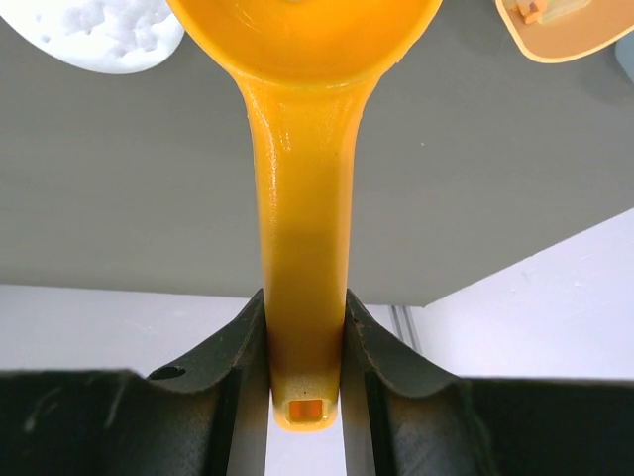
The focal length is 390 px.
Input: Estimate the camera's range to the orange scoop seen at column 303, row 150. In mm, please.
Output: 87 millimeters
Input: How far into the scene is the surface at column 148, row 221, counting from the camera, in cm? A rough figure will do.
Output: 35 centimeters
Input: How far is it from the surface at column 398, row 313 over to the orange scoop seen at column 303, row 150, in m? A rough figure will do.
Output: 0.73 meters
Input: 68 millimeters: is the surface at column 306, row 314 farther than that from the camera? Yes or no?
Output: yes
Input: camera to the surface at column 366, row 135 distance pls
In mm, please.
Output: 294 millimeters
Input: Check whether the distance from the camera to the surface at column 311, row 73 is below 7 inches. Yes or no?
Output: yes
